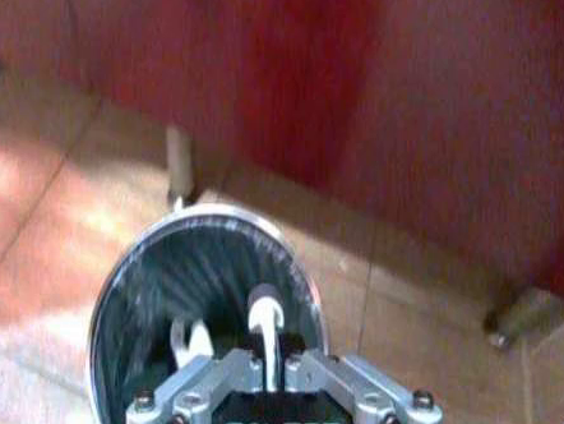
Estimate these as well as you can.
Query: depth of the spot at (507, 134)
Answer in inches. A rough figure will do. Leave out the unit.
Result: 18
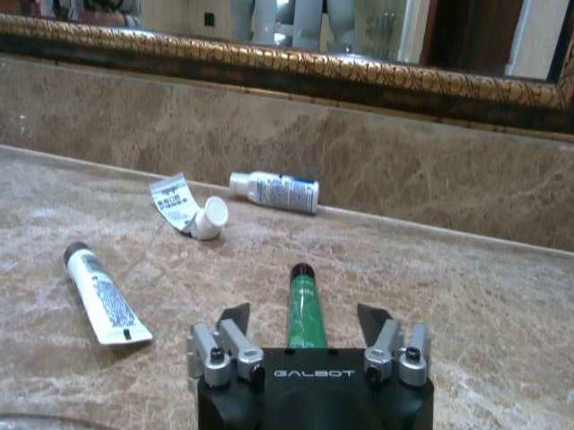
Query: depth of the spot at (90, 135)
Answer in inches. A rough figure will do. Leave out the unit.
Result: 21
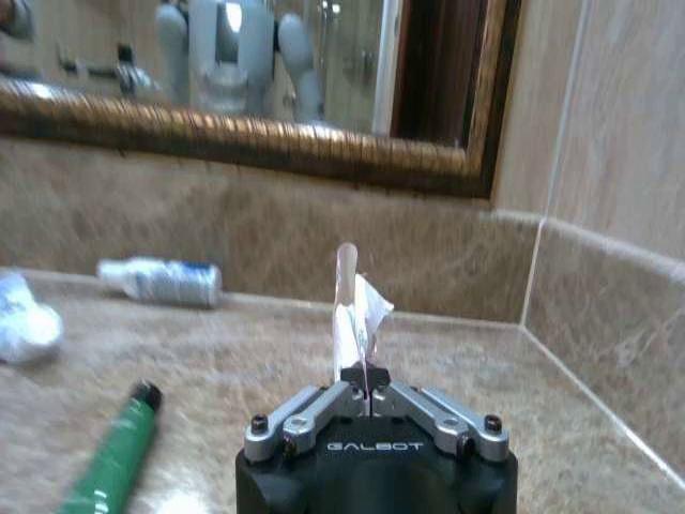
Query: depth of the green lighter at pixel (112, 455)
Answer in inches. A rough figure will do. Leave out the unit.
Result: 8
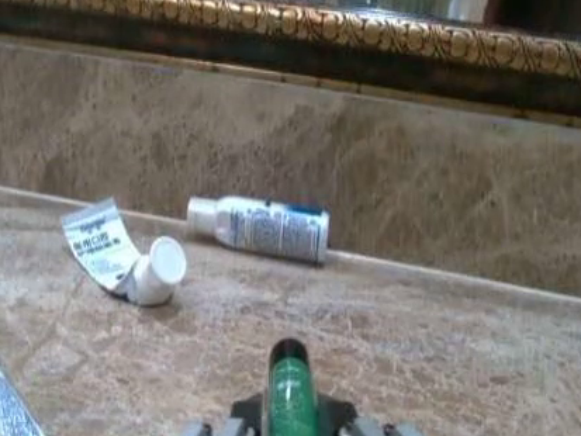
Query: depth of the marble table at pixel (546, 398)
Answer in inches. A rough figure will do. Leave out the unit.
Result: 12
